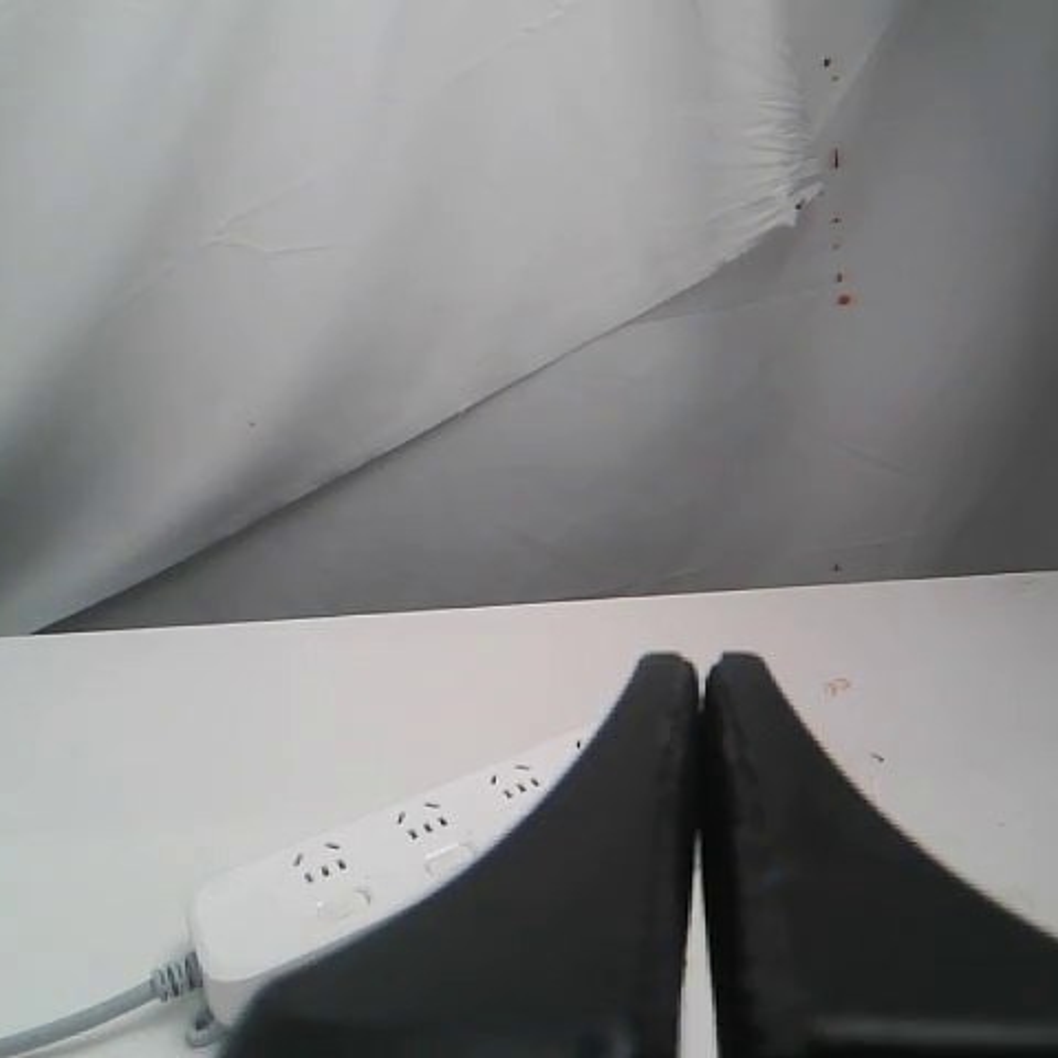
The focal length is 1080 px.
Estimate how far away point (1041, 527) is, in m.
0.979
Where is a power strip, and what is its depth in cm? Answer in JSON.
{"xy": [378, 871], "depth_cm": 42.4}
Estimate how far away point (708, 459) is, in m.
0.969
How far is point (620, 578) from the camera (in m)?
1.016
